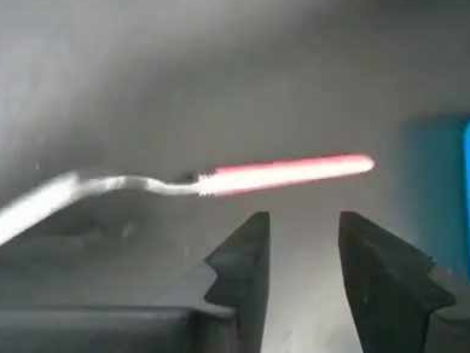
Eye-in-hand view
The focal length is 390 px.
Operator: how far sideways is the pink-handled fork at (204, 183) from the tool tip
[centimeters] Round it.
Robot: 4 cm left.
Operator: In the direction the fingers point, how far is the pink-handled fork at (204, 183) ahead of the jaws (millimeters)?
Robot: About 72 mm.
